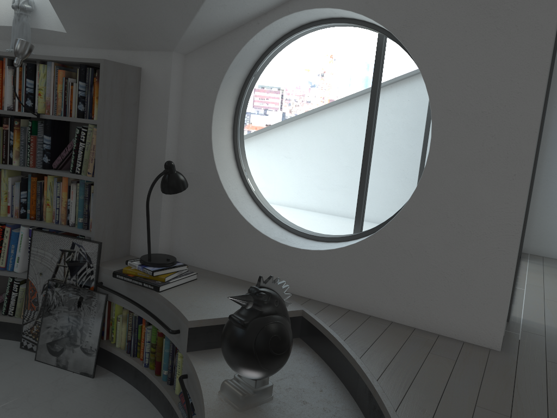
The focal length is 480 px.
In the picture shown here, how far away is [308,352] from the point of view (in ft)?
8.77

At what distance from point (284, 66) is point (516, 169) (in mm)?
32627

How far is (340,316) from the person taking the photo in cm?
279

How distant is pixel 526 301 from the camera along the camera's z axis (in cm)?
344

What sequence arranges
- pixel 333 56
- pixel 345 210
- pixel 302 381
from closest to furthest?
pixel 302 381 < pixel 345 210 < pixel 333 56

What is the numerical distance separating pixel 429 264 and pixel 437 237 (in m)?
0.16

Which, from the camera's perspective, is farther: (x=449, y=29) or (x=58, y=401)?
(x=58, y=401)

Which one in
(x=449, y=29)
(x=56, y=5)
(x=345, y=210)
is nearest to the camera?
(x=449, y=29)

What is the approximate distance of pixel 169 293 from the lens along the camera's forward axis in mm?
2868

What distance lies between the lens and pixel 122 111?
10.8ft

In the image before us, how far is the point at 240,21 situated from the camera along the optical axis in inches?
121

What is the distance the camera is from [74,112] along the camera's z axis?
329 centimetres

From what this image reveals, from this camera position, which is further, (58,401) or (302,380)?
(58,401)

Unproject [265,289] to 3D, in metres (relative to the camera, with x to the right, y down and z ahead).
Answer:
(-0.06, 0.41, 2.11)

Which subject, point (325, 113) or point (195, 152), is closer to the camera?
point (195, 152)

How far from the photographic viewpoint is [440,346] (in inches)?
98.6

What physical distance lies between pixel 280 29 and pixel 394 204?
122 feet

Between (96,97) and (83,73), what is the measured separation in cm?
19

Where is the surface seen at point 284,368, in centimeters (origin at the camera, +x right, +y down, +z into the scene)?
(3, 89, 247)

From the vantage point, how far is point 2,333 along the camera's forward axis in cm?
353

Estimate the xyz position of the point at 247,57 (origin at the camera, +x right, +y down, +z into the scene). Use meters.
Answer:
(-0.21, -0.93, 3.28)

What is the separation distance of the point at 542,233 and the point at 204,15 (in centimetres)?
416

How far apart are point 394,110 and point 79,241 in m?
37.9
